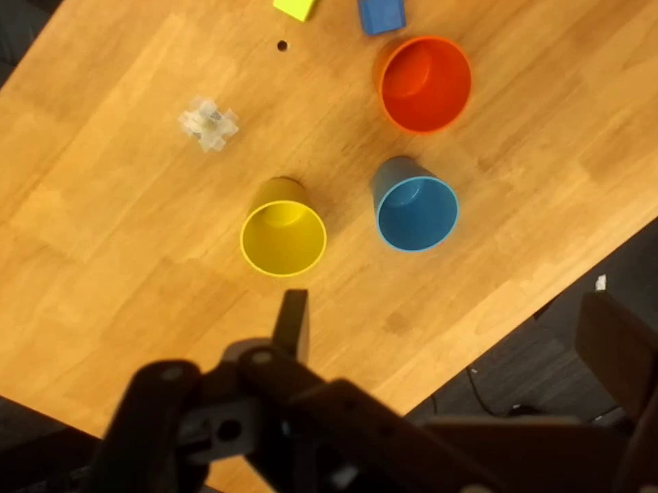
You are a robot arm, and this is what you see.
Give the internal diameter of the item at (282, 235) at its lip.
roughly 71 mm
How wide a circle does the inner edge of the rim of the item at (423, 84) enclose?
roughly 72 mm
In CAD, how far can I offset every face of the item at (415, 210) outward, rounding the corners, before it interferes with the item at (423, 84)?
roughly 33 mm
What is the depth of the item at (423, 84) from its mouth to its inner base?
roughly 78 mm
